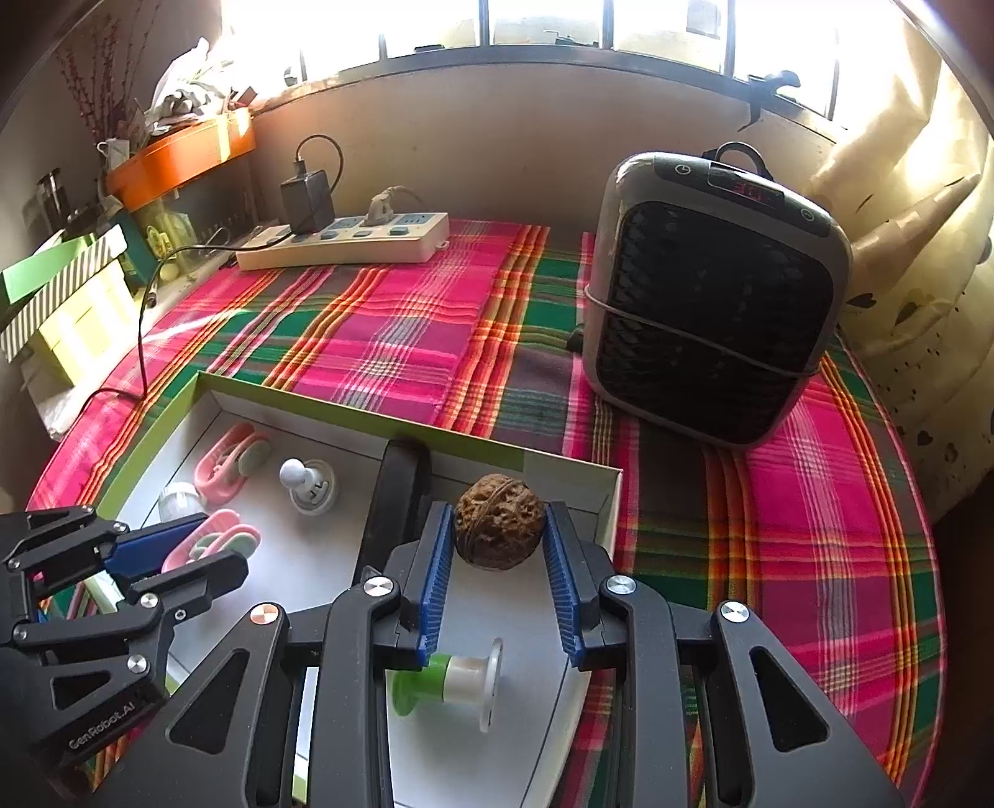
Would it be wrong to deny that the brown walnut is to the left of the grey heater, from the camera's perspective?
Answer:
yes
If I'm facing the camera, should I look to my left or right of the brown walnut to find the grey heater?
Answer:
left
